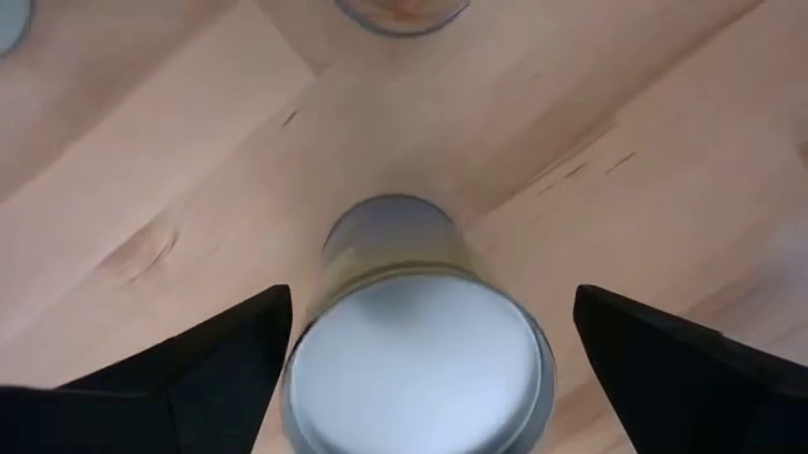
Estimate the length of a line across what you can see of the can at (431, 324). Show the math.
Real size: about 5.5 cm
Opposite edges: (307, 324), (537, 324)
Size in pixels = 537 - 307 = 230 px
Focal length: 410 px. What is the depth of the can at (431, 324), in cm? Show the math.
Depth = focal length * real size / size in pixels = 410 * 5.5 / 230 = 9.8 cm
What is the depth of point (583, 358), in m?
0.21
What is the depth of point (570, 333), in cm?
20.9
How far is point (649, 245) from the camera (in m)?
0.20
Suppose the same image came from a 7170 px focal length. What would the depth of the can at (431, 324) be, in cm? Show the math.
Depth = focal length * real size / size in pixels = 7170 * 5.5 / 230 = 171.5 cm
